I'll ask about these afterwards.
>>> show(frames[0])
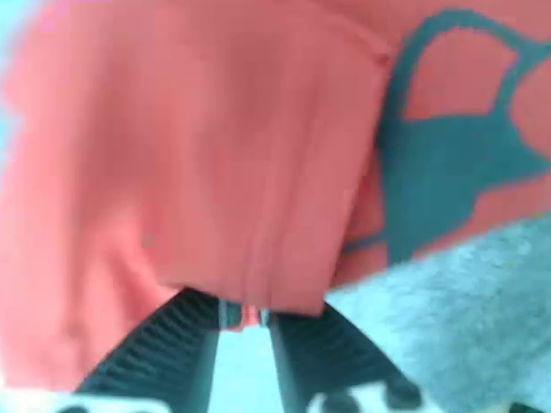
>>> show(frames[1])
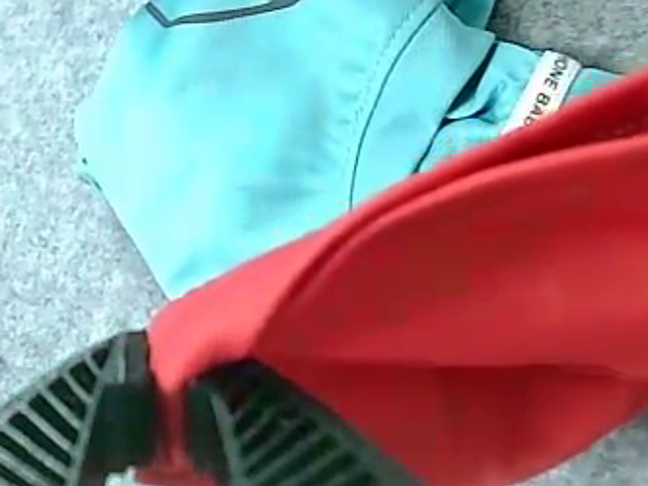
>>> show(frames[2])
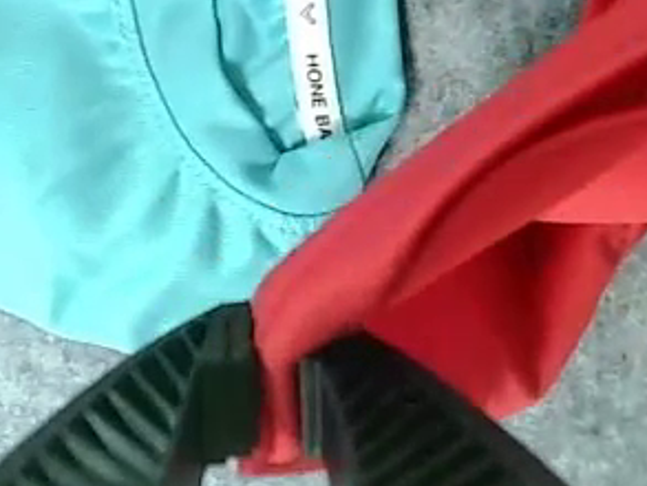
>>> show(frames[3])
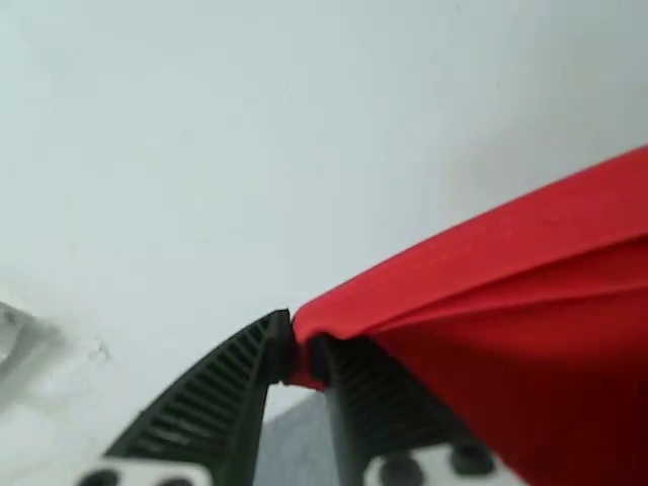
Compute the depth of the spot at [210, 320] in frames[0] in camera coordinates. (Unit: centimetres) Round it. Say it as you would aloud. Ten centimetres.
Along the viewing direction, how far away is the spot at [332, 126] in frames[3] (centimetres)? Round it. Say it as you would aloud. Thirty centimetres.
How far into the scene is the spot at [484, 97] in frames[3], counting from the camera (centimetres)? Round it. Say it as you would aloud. Thirty centimetres.
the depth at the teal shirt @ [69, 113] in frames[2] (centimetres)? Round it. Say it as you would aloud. Twenty-four centimetres.
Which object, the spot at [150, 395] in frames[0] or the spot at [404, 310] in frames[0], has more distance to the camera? The spot at [404, 310] in frames[0].
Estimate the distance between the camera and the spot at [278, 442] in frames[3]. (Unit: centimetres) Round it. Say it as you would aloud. Forty-six centimetres.
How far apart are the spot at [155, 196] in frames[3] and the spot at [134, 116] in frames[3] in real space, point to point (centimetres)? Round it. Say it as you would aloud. Five centimetres.
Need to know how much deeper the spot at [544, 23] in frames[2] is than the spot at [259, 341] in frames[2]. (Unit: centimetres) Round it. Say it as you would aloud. Ten centimetres.
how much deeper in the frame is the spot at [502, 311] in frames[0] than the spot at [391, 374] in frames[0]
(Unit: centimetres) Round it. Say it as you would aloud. Seven centimetres.
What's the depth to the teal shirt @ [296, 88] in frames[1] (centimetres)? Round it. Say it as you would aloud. Twenty-seven centimetres.
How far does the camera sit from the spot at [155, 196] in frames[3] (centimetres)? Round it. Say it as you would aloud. Twenty-nine centimetres.
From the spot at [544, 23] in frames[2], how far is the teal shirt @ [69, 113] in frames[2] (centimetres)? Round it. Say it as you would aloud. Twelve centimetres.
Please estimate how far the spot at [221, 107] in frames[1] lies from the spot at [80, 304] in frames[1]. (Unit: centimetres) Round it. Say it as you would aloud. Eleven centimetres.
